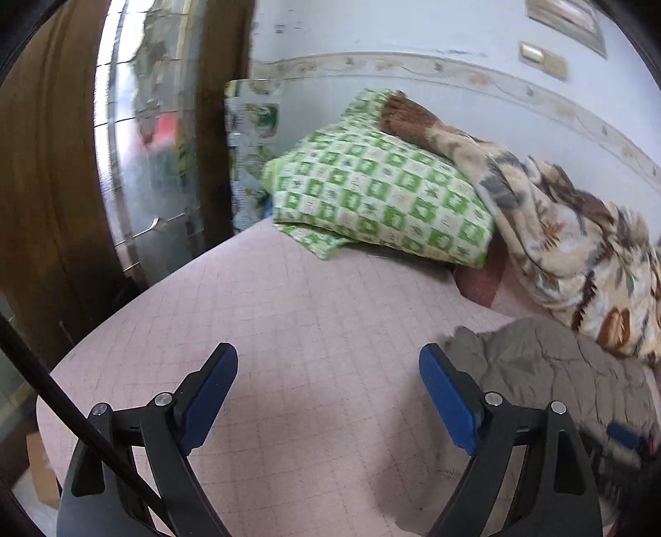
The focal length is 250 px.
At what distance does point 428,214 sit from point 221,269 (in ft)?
1.38

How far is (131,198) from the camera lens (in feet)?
1.90

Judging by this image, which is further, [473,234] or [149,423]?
[473,234]

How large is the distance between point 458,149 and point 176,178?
2.680ft

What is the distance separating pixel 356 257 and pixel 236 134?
0.57m

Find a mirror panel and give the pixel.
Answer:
(136,165)

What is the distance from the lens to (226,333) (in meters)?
0.36

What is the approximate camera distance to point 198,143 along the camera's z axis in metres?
0.69

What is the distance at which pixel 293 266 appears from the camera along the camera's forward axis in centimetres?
51.6

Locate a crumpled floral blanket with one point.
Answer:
[570, 240]

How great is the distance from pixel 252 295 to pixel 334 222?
229 mm

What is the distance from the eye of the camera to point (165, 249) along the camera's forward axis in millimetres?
757

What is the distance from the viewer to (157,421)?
56 millimetres

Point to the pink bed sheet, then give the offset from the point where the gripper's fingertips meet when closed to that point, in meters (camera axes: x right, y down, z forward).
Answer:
[310,310], offset (-0.032, 0.022, 0.290)

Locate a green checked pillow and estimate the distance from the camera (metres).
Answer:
(384,198), 0.457 metres

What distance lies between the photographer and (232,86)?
597 mm

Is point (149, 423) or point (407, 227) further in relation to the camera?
point (407, 227)

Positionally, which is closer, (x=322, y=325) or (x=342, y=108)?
(x=322, y=325)

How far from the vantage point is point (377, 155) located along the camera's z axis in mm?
479

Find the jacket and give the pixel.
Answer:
[550, 372]

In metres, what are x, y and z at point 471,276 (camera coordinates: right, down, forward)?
(0.323, 0.001, 0.515)

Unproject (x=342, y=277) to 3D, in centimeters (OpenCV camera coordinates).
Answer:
(2.5, 0.1, 49.9)
